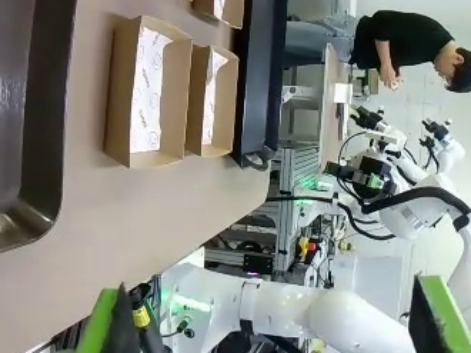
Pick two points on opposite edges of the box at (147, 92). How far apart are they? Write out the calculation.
Actual span ≈ 15.7 cm
Opposite edges: (142, 168), (153, 18)
Span in pixels = √((153 − 142)² + (168 − 18)²) = 150 px
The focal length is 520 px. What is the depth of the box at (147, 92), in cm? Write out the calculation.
Depth = focal length × actual span ÷ span in pixels = 520 × 15.7 ÷ 150 = 54.4 cm
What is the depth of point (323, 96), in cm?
250.7
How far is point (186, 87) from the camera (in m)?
0.592
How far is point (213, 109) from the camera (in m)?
0.768
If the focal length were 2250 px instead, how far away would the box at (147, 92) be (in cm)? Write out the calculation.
Depth = focal length × actual span ÷ span in pixels = 2250 × 15.7 ÷ 150 = 235.5 cm
